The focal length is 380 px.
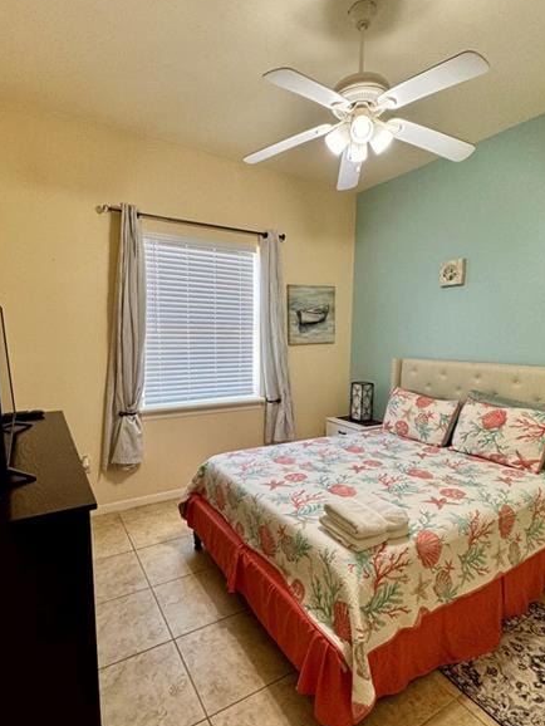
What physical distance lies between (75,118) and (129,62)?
81cm

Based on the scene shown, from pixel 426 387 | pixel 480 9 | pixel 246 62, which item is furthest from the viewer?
pixel 426 387

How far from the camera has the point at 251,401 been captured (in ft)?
11.5

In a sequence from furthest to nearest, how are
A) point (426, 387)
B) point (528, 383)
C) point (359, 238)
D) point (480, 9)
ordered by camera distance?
point (359, 238), point (426, 387), point (528, 383), point (480, 9)

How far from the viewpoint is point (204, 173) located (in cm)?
321

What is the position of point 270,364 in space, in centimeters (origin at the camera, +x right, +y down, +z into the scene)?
(-1, 3, 351)

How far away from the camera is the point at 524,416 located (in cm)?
228

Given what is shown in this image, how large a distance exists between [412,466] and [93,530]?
89.3 inches

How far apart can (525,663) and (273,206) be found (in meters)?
3.53

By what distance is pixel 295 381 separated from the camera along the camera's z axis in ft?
12.5

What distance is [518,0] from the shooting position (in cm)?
172

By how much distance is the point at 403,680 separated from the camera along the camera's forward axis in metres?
1.36

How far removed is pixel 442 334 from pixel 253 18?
7.96 feet

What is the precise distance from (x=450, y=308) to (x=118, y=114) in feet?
9.21

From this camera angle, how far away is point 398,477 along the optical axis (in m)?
2.04

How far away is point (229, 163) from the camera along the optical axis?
10.9 feet

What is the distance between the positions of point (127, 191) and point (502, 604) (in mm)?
3451

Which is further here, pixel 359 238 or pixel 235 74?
pixel 359 238

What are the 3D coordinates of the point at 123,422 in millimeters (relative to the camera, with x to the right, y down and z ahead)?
(-1124, 464, 2868)

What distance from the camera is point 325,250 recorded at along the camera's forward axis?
3.86 m

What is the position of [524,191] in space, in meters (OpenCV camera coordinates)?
(1.71, -1.15, 2.62)

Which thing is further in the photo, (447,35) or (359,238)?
(359,238)

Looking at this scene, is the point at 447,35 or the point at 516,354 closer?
the point at 447,35
